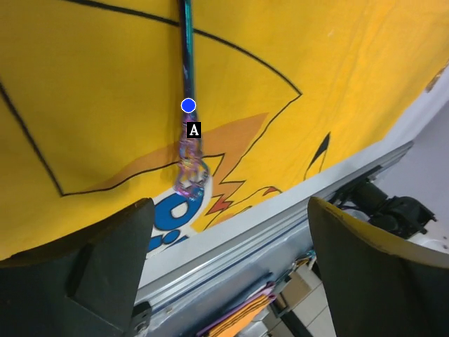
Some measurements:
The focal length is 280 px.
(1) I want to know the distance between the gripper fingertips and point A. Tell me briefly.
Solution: 2.2 inches.
